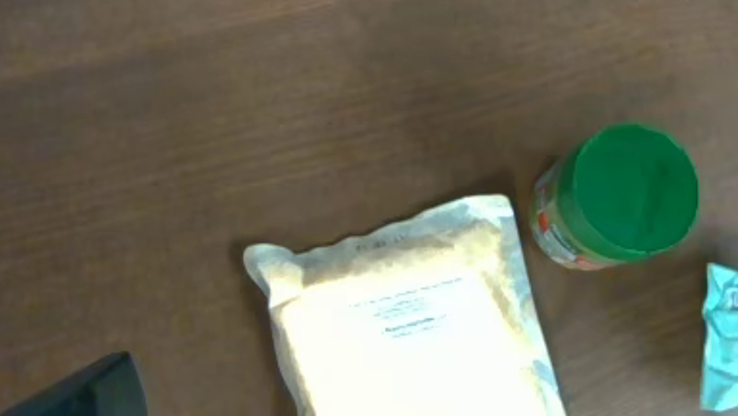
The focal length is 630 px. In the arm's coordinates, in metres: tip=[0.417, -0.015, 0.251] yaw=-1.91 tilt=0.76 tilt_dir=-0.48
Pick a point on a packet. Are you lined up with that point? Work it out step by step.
Packet: at (409, 338)
Where the gripper would land if lowered vertically: (391, 361)
Offset right in the image ≈ 0.009 m
Offset up in the image ≈ 0.012 m
Image right, in the arm's axes = (cos(yaw), sin(yaw)) = (cos(-1.91), sin(-1.91)) = (-0.333, -0.943)
Image up, in the arm's axes = (-sin(yaw), cos(yaw)) = (0.943, -0.333)
Move = offset right × image right + offset up × image up = 0.009 × (-0.333, -0.943) + 0.012 × (0.943, -0.333) = (0.008, -0.012) m
Target = tip + move = (0.417, -0.015) + (0.008, -0.012) = (0.425, -0.027) m
Distance to move = √(0.008² + (-0.012)²) = 0.014 m
Lined up (within 0.02 m)? 0.014 < 0.02, so yes
